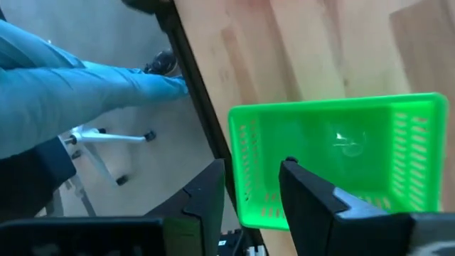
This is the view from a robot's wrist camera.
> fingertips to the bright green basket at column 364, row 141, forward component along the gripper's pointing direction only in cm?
About 10.6 cm
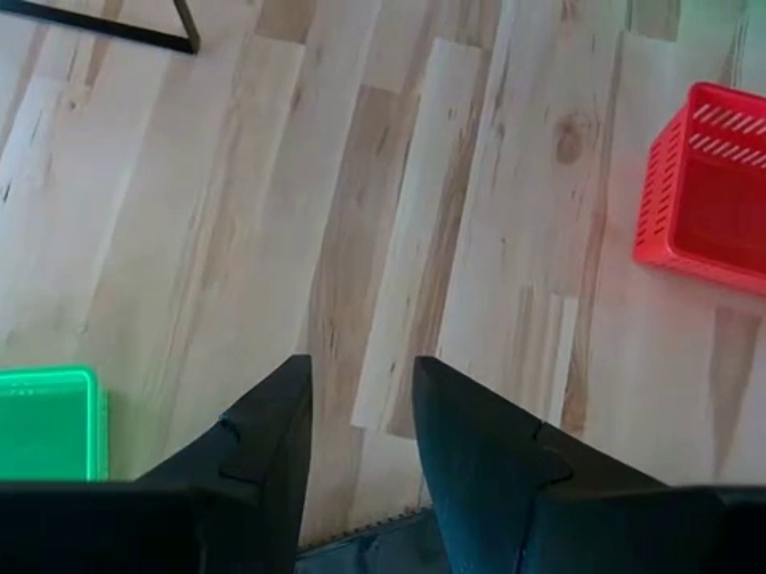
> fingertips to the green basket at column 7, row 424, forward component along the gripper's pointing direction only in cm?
About 17.0 cm
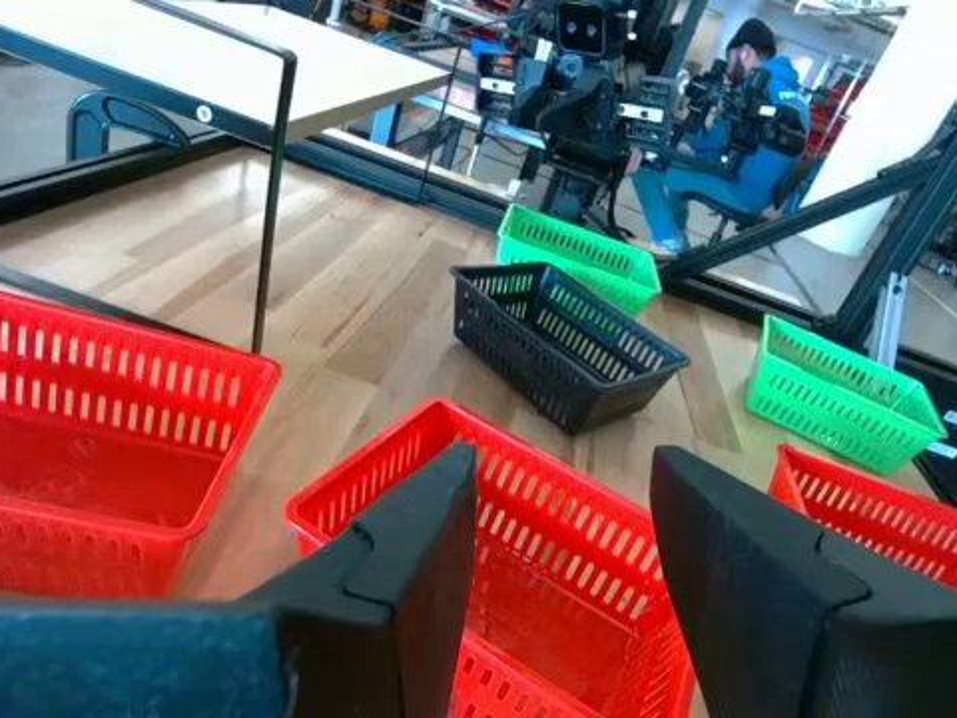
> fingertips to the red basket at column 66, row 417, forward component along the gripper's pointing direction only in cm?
About 17.5 cm
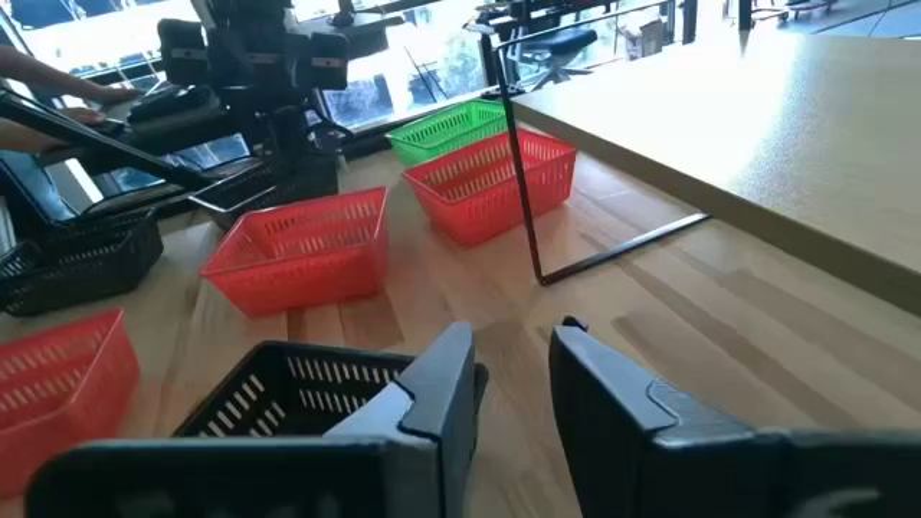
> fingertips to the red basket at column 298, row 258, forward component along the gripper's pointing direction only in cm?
About 26.7 cm
